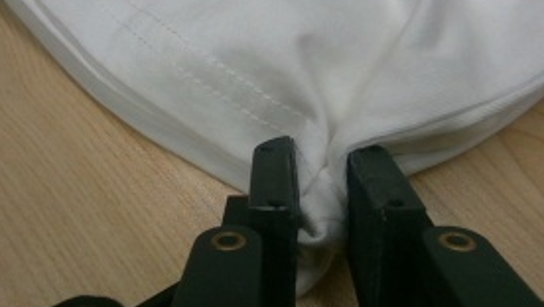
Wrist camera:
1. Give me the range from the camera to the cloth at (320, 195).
~9.5 centimetres.
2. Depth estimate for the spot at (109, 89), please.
~10.9 centimetres.
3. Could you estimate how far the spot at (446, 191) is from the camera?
~11.7 centimetres.
